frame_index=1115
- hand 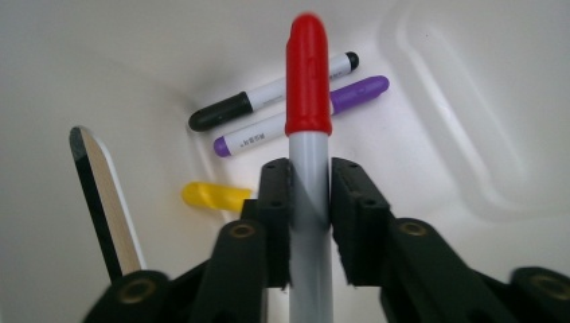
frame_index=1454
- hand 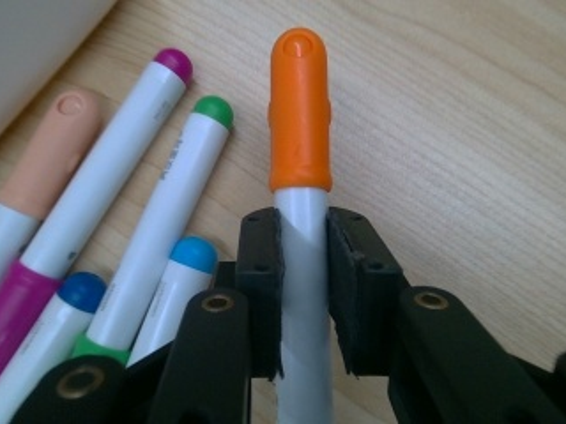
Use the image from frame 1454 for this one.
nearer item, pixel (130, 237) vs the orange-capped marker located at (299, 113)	The orange-capped marker located at (299, 113).
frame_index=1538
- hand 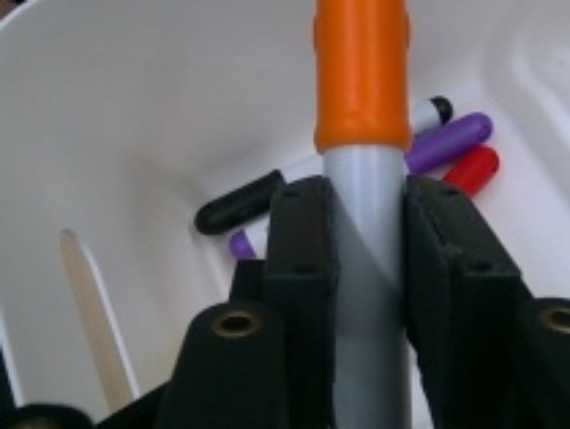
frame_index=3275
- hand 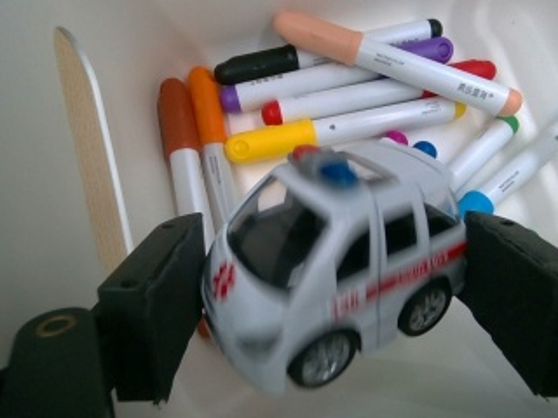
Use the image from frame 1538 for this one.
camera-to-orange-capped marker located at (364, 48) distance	9.9 cm.
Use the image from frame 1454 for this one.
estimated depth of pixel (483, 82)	14.4 cm.
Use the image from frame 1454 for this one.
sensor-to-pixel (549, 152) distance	13.9 cm.
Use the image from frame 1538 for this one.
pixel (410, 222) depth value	9.3 cm.
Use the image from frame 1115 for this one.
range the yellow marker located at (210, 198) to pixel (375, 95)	13.9 cm.
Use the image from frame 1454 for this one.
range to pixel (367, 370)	7.7 cm.
